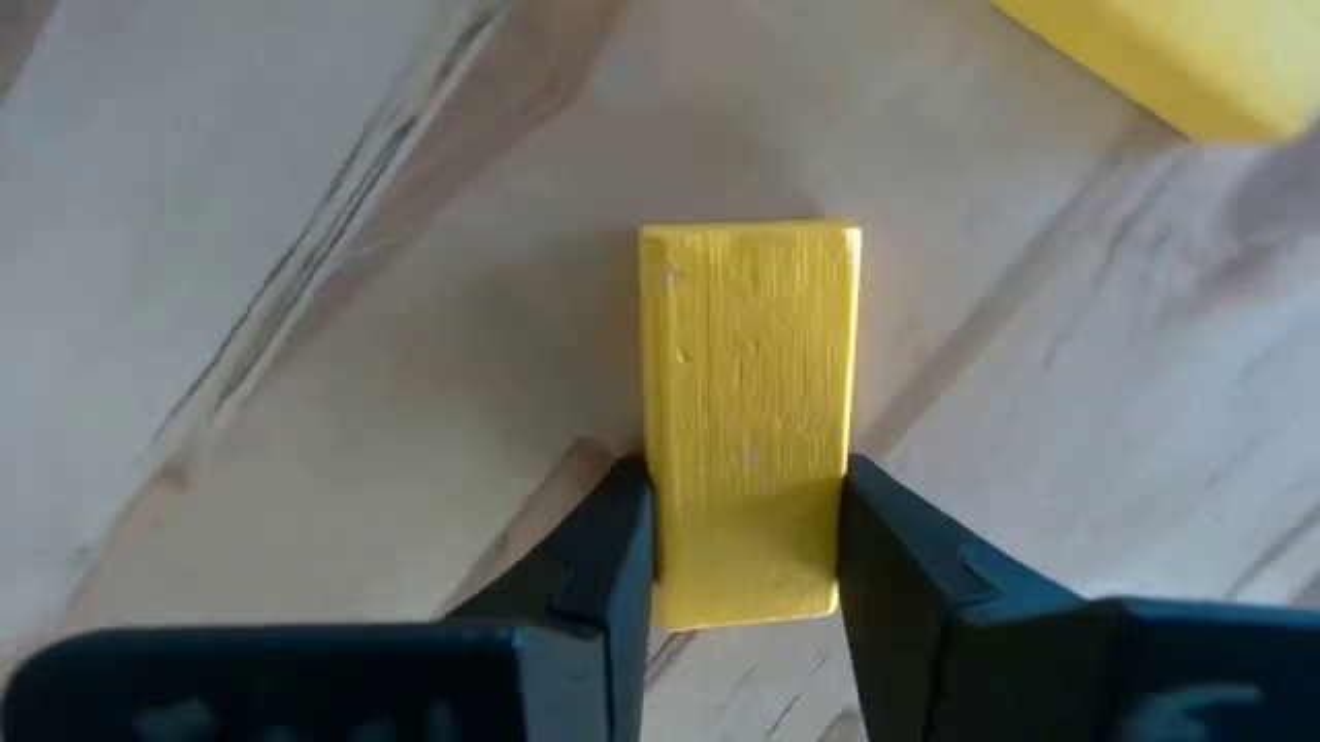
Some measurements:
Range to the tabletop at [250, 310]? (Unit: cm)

9.4

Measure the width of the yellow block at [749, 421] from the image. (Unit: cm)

2.9

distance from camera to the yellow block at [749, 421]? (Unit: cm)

9.3

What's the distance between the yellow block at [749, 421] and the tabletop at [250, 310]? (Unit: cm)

7.2

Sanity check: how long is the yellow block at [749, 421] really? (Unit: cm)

5.9

